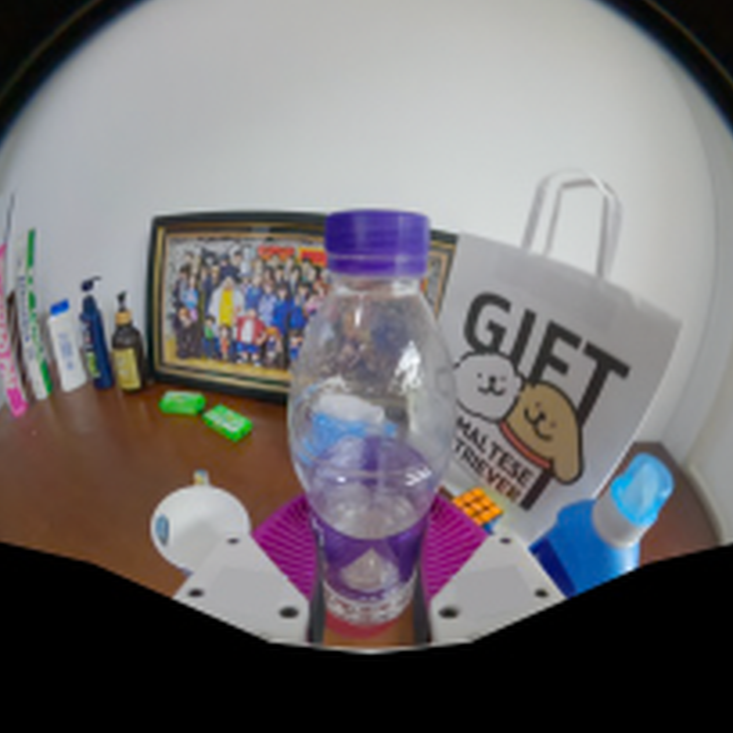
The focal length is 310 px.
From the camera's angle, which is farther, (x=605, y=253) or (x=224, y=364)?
(x=224, y=364)

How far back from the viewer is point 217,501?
0.254 m

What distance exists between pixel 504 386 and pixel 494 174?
402mm

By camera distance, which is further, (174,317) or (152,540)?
(174,317)

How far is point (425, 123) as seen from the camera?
431mm

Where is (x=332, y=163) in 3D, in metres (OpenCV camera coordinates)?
(-0.062, -0.362, 0.473)

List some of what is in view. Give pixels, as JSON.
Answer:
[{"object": "clear plastic water bottle", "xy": [368, 400]}, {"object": "wooden table", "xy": [77, 490]}, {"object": "white collar", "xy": [619, 526]}]

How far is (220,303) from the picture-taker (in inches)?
20.88

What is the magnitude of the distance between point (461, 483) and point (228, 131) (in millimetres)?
753

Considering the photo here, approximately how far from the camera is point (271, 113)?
423 millimetres

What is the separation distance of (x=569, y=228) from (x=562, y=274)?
13.94 inches

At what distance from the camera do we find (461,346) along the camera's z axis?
1.300 ft

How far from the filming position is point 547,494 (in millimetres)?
298

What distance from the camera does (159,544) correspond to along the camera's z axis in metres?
0.187

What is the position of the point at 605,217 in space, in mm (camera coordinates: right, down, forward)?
(224, -141, 202)

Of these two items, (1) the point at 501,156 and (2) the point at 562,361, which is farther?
(1) the point at 501,156

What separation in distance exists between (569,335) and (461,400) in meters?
0.174

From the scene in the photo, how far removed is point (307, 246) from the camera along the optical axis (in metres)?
0.509
